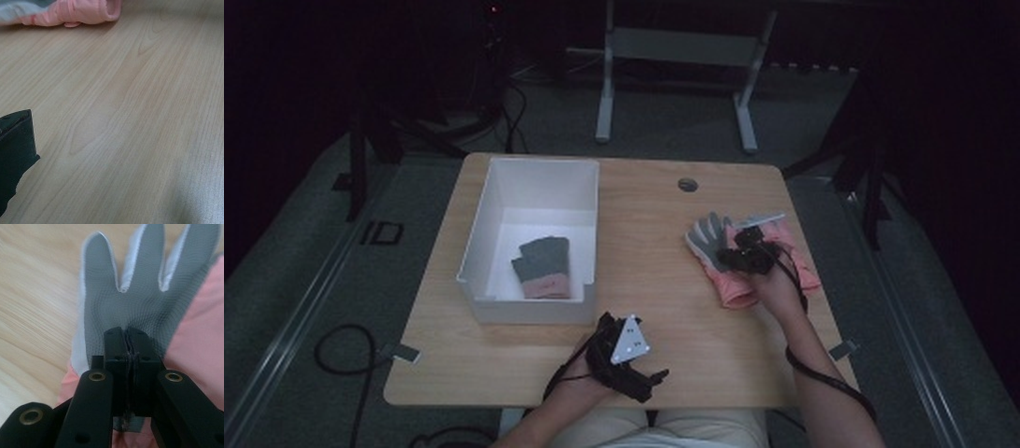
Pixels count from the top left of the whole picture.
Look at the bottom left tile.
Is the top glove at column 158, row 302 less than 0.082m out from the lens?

No.

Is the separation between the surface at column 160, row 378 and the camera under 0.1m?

Yes.

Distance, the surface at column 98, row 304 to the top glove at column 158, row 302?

0.041m.

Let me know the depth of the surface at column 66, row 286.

0.169m.

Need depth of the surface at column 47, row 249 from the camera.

0.183m.

